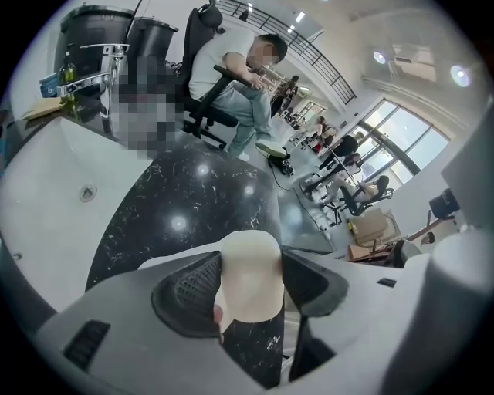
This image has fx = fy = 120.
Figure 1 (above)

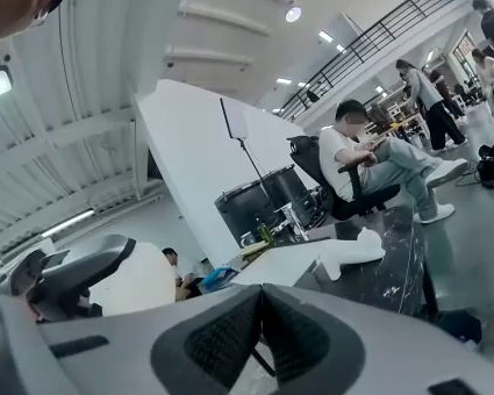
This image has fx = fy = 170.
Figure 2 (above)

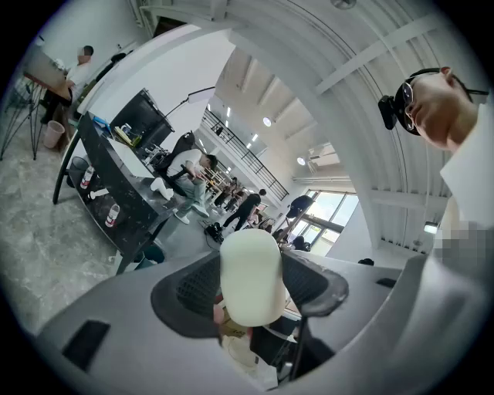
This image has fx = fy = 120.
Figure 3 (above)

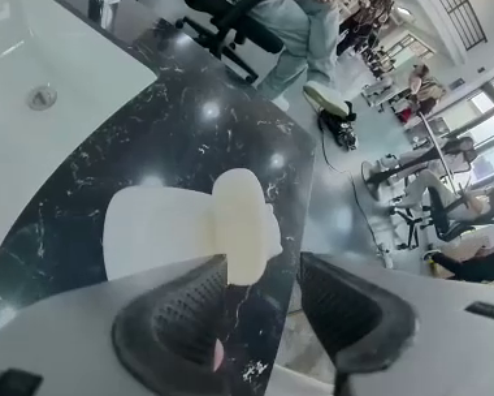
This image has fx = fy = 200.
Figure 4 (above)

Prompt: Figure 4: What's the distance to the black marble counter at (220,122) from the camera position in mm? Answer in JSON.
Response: {"answer_mm": 263}

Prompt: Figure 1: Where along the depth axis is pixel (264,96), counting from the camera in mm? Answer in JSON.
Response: {"answer_mm": 776}

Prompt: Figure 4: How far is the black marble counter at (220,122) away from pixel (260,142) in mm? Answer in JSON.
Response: {"answer_mm": 72}

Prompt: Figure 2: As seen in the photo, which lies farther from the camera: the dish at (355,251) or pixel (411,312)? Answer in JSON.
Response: {"answer": "dish at (355,251)"}

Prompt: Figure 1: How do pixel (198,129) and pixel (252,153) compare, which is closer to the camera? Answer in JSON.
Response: {"answer": "pixel (198,129)"}

